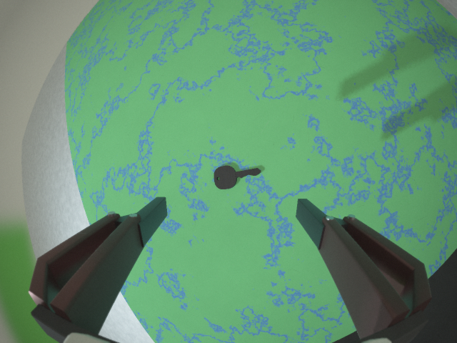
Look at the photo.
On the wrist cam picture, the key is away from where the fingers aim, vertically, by 0.004 m up.
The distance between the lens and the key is 0.223 m.
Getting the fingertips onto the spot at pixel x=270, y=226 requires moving 0.043 m right, 0.047 m down and 0.061 m forward.
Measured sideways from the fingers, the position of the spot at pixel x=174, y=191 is 0.077 m left.
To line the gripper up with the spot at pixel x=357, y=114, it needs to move 0.140 m right.
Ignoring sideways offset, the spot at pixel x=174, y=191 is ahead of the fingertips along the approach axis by 0.112 m.
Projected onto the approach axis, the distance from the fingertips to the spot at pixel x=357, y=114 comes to 0.060 m.
